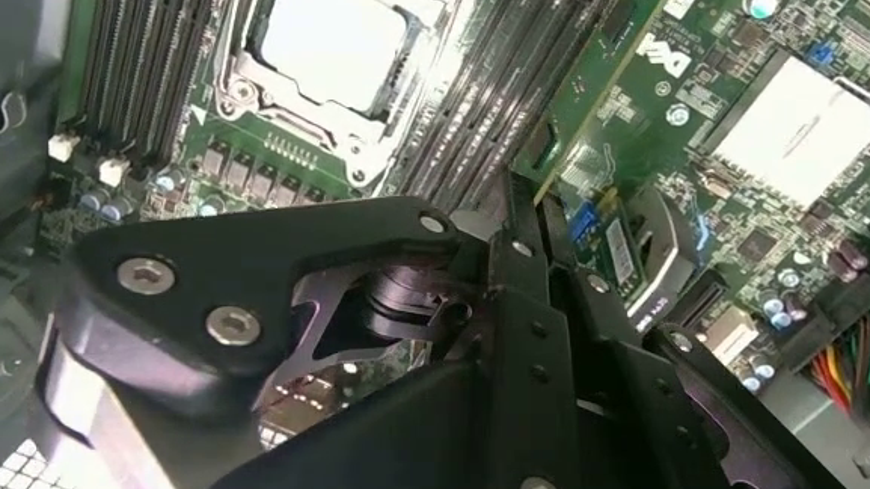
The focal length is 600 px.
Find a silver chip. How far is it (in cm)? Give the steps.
Position in the image: (333, 33)
Edge pixels: (270, 10), (390, 70)
Span in the image = sqrt((390 - 270)^2 + (70 - 10)^2) = 134 px
True span: about 4.5 cm
Distance = focal length * true span / span in the image = 600 * 4.5 / 134 = 20.1 cm
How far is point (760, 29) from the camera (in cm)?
19.8
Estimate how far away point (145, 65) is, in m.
0.221
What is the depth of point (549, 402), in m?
0.081
